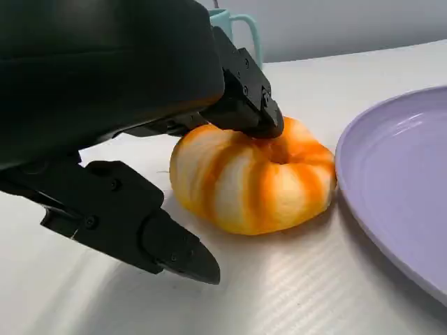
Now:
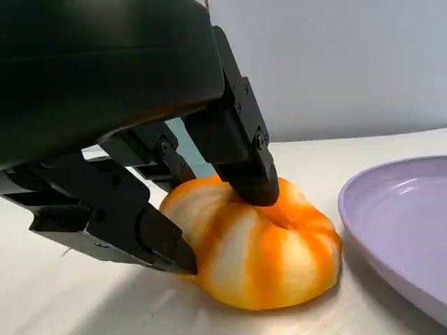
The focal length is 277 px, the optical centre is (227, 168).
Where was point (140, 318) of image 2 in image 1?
[175, 284]
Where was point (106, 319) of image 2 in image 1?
[145, 286]
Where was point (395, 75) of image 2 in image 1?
out of view
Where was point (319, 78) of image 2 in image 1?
out of view
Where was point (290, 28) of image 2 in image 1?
out of view
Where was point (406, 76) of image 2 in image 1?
out of view
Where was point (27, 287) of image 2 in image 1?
[68, 254]
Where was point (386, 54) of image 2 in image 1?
out of view
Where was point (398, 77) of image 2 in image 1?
out of view
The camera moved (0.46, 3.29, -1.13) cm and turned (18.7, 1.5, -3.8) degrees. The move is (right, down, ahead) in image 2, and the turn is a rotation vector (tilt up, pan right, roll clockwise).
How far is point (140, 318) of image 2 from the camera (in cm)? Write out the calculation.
Match in image 1: (175, 284)
Lens distortion: small
Without the rotation = (175, 284) rotated by (-18.7, -1.5, 3.8) degrees = (142, 408)
Disparity in y = 408 − 318 = 90 px
Pixels from centre = 408 − 168 = 240 px
Depth = (focal length × move down − pixels from centre × move ahead) ÷ disparity = (277 × 3.29 − 240 × (-1.13)) ÷ 90 = (911.33 − (-271.2)) ÷ 90 = 1182.53 ÷ 90 = 13.1 cm
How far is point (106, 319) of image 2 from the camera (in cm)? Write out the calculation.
Match in image 1: (145, 286)
Lens distortion: small
Without the rotation = (145, 286) rotated by (-18.7, -1.5, 3.8) degrees = (104, 409)
Disparity in y = 409 − 319 = 90 px
Pixels from centre = 409 − 168 = 241 px
Depth = (focal length × move down − pixels from centre × move ahead) ÷ disparity = (277 × 3.29 − 241 × (-1.13)) ÷ 90 = (911.33 − (-272.33)) ÷ 90 = 1183.66 ÷ 90 = 13.2 cm
